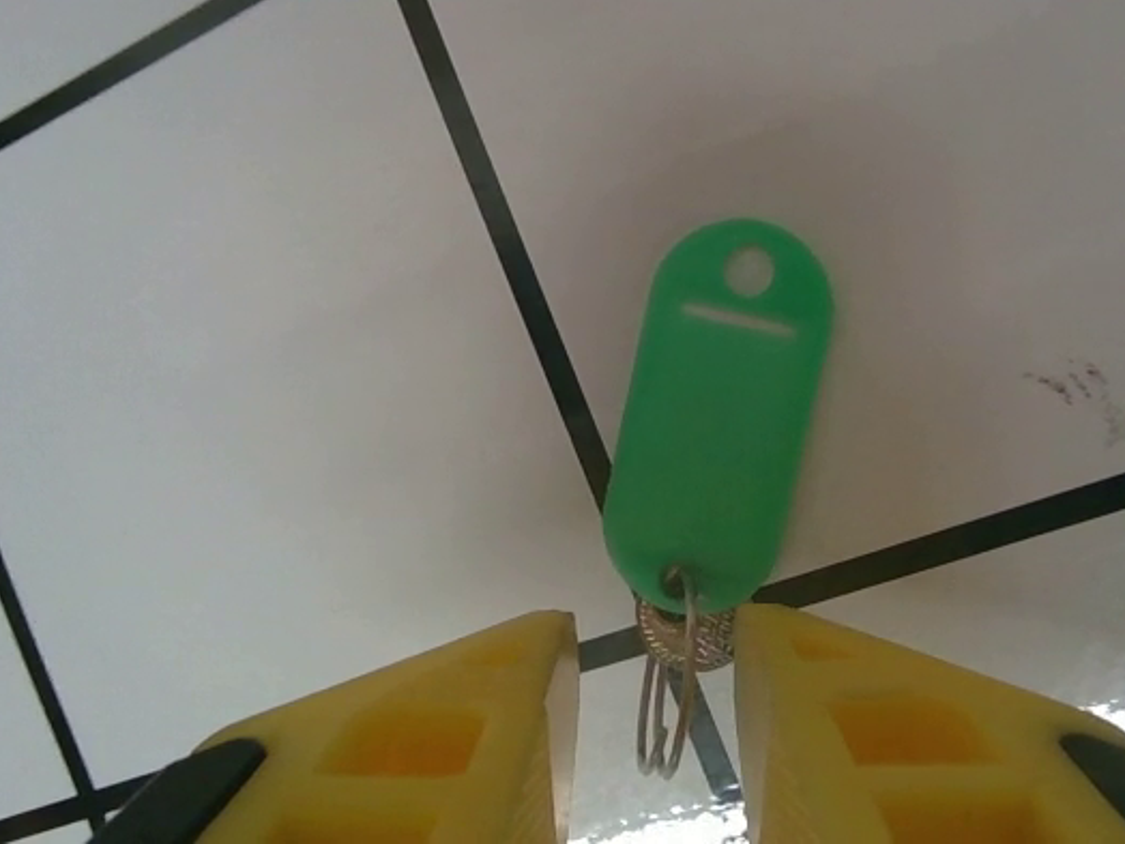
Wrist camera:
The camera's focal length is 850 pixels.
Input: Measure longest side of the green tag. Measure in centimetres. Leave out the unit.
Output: 4.9
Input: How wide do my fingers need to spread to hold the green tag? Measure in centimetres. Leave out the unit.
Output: 2.2
